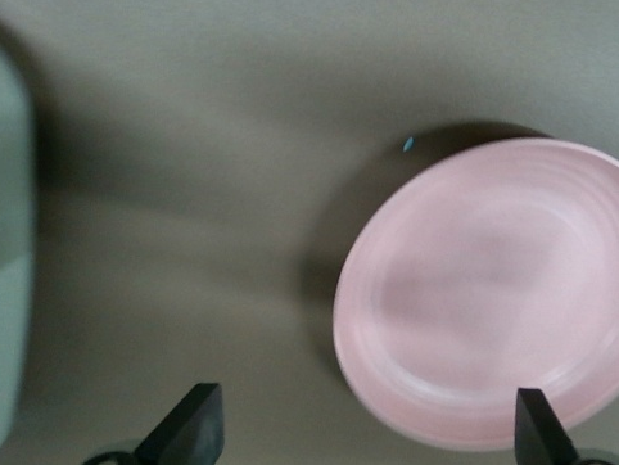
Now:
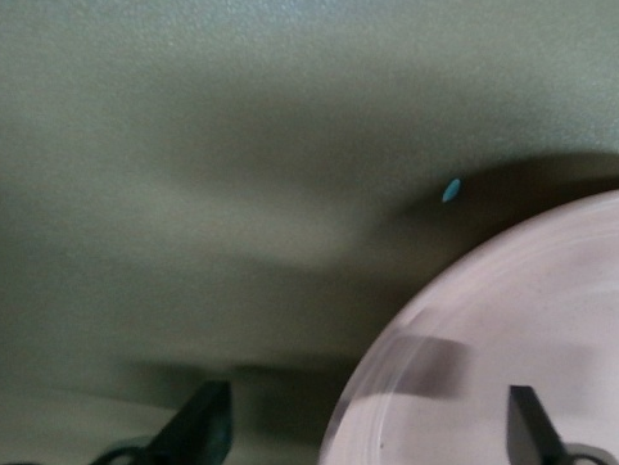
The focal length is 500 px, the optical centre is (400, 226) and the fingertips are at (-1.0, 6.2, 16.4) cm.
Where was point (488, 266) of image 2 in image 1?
[426, 187]
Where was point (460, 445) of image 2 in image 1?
[417, 299]
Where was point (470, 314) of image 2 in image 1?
[417, 218]
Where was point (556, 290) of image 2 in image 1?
[470, 203]
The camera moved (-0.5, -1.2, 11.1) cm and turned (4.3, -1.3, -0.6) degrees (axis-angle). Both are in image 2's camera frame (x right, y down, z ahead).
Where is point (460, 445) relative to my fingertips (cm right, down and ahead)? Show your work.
In image 1: (417, 299)
Lens distortion: small
With the camera's turn undone = (417, 299) rotated by (-4.3, 1.3, 0.6) degrees = (428, 338)
Disparity in y = 338 − 445 = -107 px
Pixels from centre = 338 − 226 = 112 px
Depth = (focal length × move down − pixels from centre × move ahead) / disparity = (500 × (-1.2) − 112 × 11.1) / (-107) = (-600 − 1243.2) / (-107) = -1843.2 / (-107) = 17.2 cm
Right of the camera = (x − centre x) × depth / focal length = (460 − 400) × 17.2 / 500 = 2.1 cm
Down from the camera = (y − centre y) × depth / focal length = (445 − 226) × 17.2 / 500 = 7.5 cm
Offset = (right, down, depth) − fingertips = (2.1, 7.5, 17.2) − (-1.0, 6.2, 16.4) = (3.1, 1.3, 0.8) cm
Would closing now pinch that exact spot? maybe
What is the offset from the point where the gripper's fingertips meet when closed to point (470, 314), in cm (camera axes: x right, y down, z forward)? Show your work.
In image 1: (417, 218)
Lens distortion: small
With the camera's turn undone = (417, 218) rotated by (-4.3, 1.3, 0.6) degrees = (428, 256)
Disparity in y = 256 − 314 = -58 px
Pixels from centre = 256 − 226 = 30 px
Depth = (focal length × move down − pixels from centre × move ahead) / disparity = (500 × (-1.2) − 30 × 11.1) / (-58) = (-600 − 333) / (-58) = -933 / (-58) = 16.1 cm
Right of the camera = (x − centre x) × depth / focal length = (470 − 400) × 16.1 / 500 = 2.3 cm
Down from the camera = (y − centre y) × depth / focal length = (314 − 226) × 16.1 / 500 = 2.8 cm
Offset = (right, down, depth) − fingertips = (2.3, 2.8, 16.1) − (-1.0, 6.2, 16.4) = (3.3, -3.4, -0.3) cm
Would closing now pinch that exact spot? no
